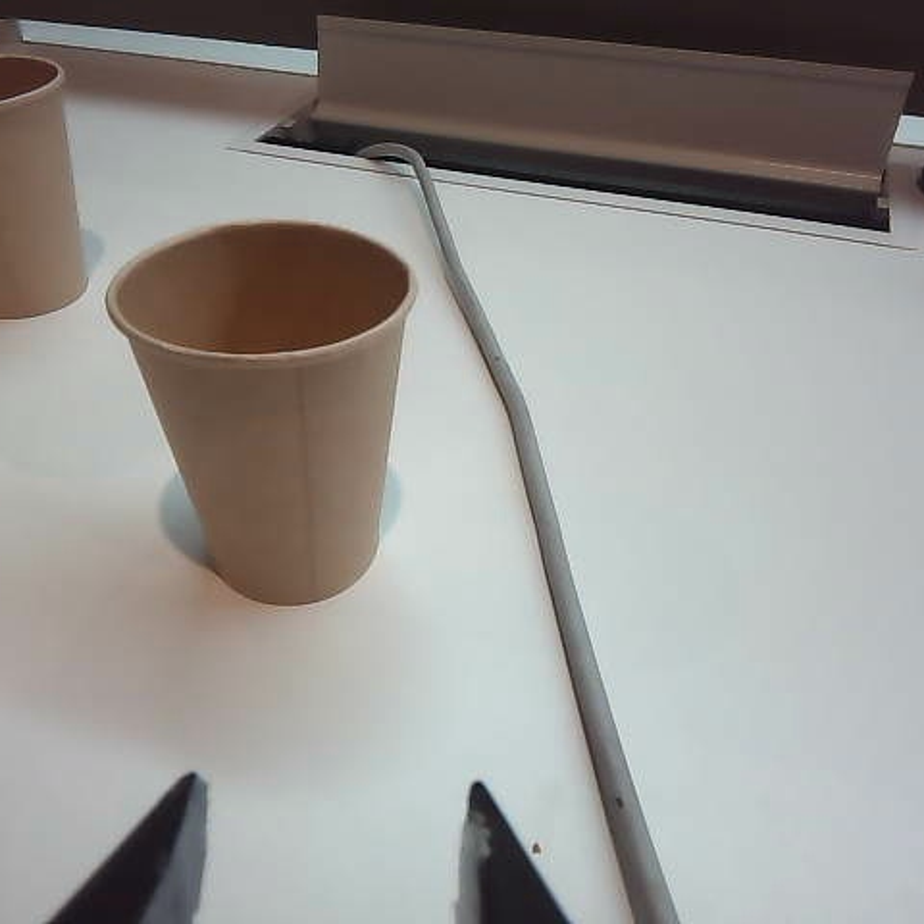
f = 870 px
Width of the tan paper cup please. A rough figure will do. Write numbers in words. Six centimetres
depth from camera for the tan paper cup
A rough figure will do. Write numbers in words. Twenty-one centimetres
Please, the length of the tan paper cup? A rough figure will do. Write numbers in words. Eleven centimetres
